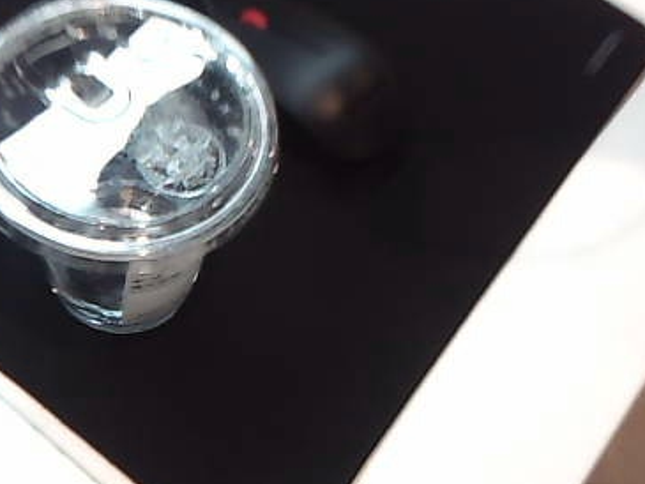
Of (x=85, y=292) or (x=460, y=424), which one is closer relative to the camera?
(x=85, y=292)

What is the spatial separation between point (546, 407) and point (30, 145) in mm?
239

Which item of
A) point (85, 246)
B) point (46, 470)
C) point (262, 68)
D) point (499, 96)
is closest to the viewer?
point (85, 246)

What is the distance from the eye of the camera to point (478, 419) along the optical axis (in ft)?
1.12

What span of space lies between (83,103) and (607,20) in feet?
1.08

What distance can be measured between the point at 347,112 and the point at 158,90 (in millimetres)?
136

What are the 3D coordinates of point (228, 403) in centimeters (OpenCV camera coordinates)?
(-3.7, 6.5, 31.8)

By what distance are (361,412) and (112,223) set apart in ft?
0.49

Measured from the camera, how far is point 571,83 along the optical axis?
17.18 inches

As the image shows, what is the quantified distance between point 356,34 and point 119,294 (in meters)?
0.18

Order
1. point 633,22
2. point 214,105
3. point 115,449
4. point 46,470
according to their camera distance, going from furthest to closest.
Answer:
1. point 633,22
2. point 115,449
3. point 46,470
4. point 214,105

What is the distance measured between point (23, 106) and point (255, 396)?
15.0cm

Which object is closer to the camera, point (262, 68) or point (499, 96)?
point (262, 68)

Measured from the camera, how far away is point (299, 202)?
367 millimetres

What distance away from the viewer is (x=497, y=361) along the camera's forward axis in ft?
1.16

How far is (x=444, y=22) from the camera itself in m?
0.44

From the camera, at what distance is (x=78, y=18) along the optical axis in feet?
0.81

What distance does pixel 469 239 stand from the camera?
379 mm

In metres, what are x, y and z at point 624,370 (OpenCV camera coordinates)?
(0.132, 0.057, 0.367)

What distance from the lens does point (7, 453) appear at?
274 millimetres

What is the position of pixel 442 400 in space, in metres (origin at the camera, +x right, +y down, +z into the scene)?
(0.050, 0.067, 0.341)

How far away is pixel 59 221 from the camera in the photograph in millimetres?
222

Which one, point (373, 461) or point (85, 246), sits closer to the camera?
point (85, 246)
